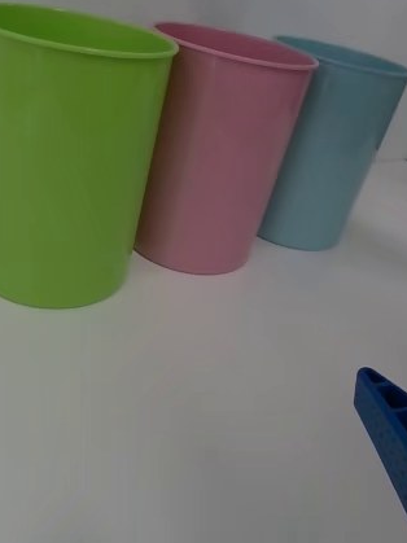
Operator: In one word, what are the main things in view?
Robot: Bins
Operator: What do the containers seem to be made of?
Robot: Smooth, glossy plastic
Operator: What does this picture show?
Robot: Several plain, open-topped containers stand in a row on a white surface, with part of a blue object at the edge of the view.
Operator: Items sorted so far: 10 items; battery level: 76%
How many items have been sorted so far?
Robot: So far, 10 items have been sorted.
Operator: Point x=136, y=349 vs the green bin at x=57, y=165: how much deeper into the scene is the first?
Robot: About 5.8 cm
